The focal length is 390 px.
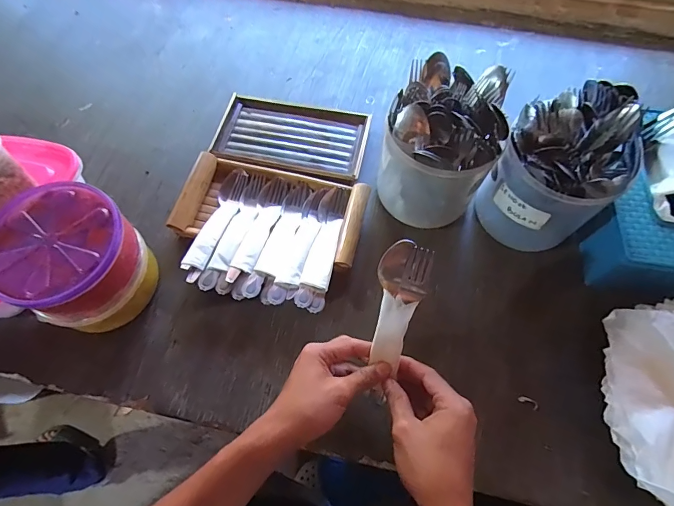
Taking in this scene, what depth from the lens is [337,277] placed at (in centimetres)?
49.2

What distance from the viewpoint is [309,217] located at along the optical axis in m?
0.536

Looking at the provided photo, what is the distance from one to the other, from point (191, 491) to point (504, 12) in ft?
2.844

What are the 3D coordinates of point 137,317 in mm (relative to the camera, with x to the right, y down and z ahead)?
(-252, 81, 486)

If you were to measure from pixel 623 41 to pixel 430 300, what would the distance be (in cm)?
65.5

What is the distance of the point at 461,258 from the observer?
53.8 centimetres

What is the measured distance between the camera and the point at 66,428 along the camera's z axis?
4.329 feet

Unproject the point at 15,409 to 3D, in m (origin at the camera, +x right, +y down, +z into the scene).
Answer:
(-1.129, 0.548, 1.344)

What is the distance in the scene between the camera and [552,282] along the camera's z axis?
0.514m

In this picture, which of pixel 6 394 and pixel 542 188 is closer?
pixel 542 188

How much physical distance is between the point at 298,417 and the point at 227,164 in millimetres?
378

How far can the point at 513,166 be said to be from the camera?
446 mm

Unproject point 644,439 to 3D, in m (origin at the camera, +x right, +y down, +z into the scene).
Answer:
(0.303, 0.184, 0.393)

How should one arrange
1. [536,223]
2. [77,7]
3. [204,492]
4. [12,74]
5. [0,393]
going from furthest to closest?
[0,393], [77,7], [12,74], [536,223], [204,492]

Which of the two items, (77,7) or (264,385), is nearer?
(264,385)

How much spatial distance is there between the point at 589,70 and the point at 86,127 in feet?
2.792

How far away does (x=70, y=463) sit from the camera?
3.702 feet

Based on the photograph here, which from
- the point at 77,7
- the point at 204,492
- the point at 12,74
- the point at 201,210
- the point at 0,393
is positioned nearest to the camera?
the point at 204,492

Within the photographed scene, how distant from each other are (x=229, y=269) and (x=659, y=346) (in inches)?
19.02

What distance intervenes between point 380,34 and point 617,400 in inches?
26.62

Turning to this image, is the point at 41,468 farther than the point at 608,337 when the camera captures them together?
Yes

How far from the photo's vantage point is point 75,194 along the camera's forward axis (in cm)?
42.4

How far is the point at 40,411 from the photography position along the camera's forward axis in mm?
1346
